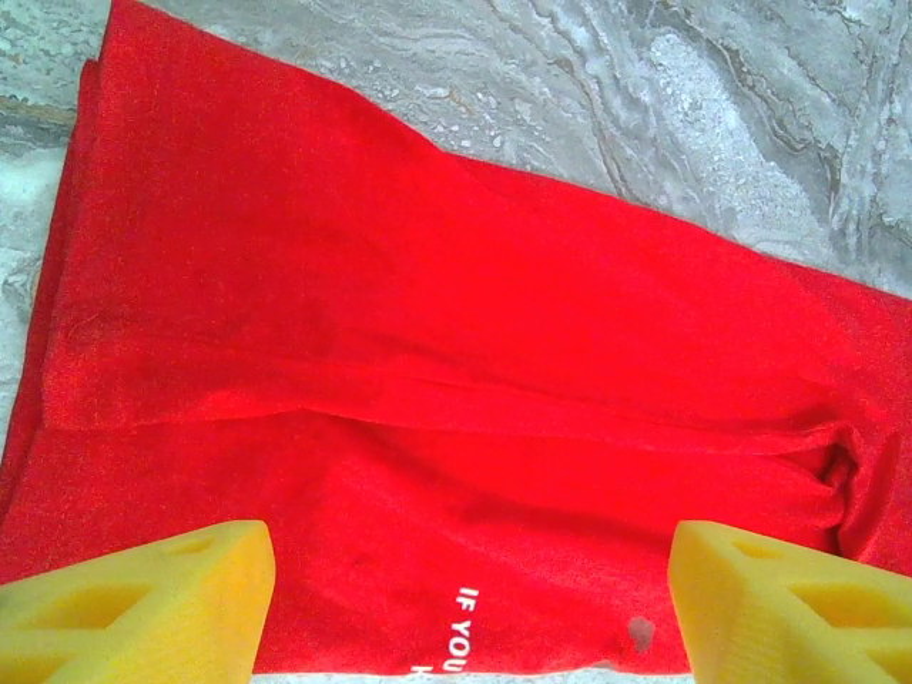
The distance from the fingertips to the red cloth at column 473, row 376 is 13.7 centimetres.
